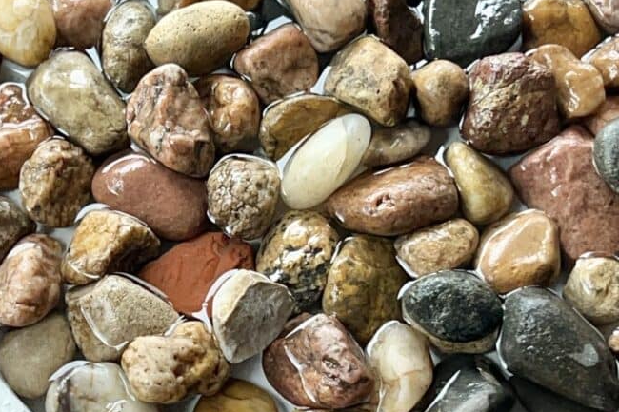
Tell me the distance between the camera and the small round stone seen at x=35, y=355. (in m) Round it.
0.39
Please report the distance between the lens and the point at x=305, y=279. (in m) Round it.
0.39
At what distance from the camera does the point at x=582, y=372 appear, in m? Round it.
0.38
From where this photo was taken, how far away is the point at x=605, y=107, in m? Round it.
0.40
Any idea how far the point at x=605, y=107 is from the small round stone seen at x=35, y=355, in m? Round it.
0.15
